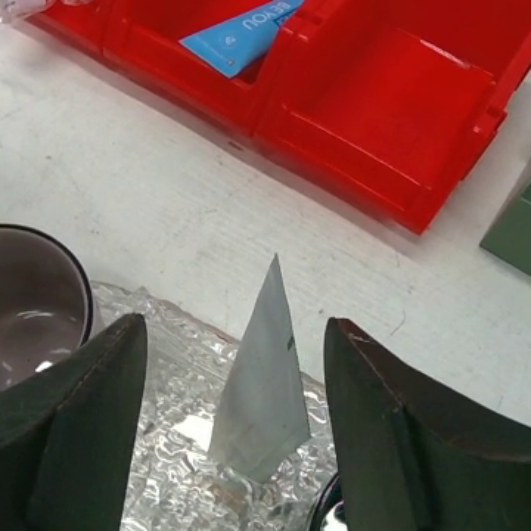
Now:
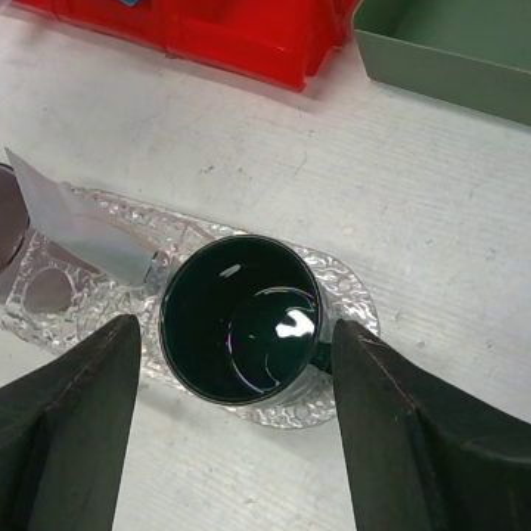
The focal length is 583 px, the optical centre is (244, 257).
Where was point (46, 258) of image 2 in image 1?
hidden
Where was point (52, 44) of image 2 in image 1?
[69, 79]
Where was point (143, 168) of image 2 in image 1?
[188, 275]
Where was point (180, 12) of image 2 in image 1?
[290, 105]
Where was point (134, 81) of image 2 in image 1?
[185, 161]
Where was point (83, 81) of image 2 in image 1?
[111, 139]
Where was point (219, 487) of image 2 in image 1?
out of view
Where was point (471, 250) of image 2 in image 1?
out of view
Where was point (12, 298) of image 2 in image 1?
hidden
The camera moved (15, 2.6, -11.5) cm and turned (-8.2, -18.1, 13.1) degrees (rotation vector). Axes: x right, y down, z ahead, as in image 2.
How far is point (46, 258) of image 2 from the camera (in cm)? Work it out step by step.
In image 1: hidden, so can't triangulate
Depth ≈ 35.4 cm
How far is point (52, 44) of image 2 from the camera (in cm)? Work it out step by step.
In image 1: (69, 79)
Lens distortion: small
Without the rotation = (69, 79) rotated by (8.2, 18.1, -13.1) degrees = (208, 20)
Shift in x = 208 - 52 = 156 px
Pixels from centre = 208 - 244 = -36 px
Depth = (focal length · move right - pixels from centre · move ahead) / shift = (583 · 15 - (-36) · (-11.5)) / 156 = (8745 - 414) / 156 = 8331 / 156 = 53.4 cm
